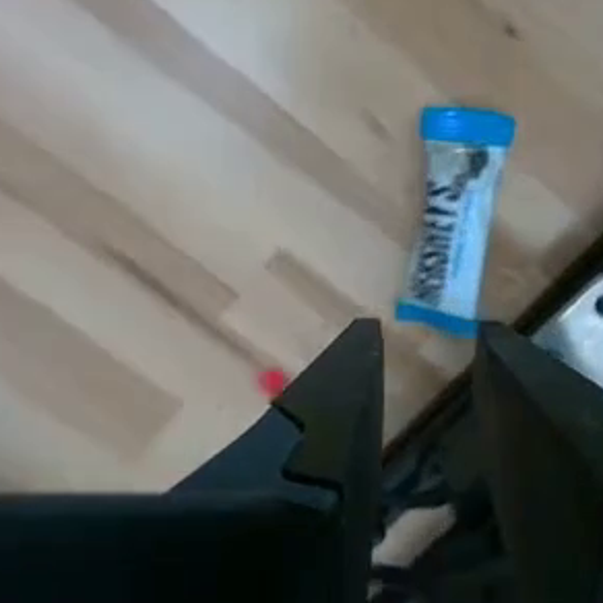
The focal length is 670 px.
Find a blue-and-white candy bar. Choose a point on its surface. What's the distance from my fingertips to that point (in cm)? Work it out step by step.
Where the fingertips would meet: pixel (444, 357), depth ≈ 10.9 cm
Blue-and-white candy bar: pixel (457, 246), depth ≈ 25.7 cm
Forward = object depth - fingertip depth = 25.7 - 10.9 = 14.8 cm
Right of the fingertips ≈ 1.9 cm
Down from the fingertips ≈ -1.7 cm
Total distance = sqrt(forward^2 + right^2 + down^2) = sqrt(14.8^2 + 1.9^2 + (-1.7)^2) = 15.0 cm
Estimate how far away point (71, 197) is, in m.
0.266
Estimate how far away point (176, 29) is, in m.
0.245
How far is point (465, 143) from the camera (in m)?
0.246
